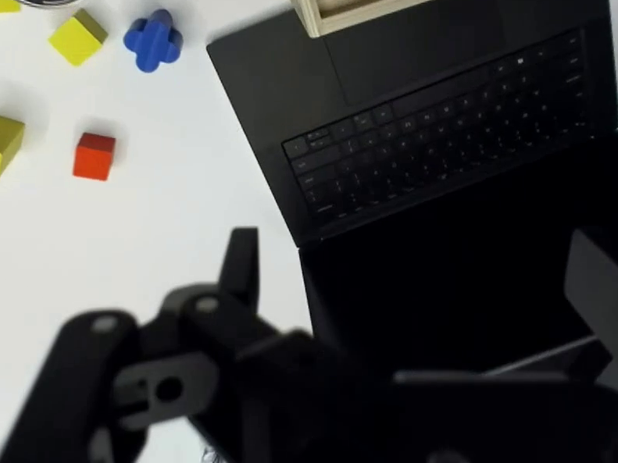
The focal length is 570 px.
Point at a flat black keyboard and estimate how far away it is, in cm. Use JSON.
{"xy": [436, 130], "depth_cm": 54.7}
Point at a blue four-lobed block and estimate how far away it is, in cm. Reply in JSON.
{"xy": [153, 41], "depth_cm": 43.3}
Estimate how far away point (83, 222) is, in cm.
55.6
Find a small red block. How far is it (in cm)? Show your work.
Pixel: (94, 156)
Opposite edges: (90, 179), (97, 133)
Span in the image = √((97 - 90)² + (179 - 133)²) = 47 px
Physical span ≈ 4.1 cm
Depth = focal length · physical span / span in the image = 570 · 4.1 / 47 = 49.7 cm
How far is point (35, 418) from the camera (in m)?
0.09
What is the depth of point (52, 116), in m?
0.50
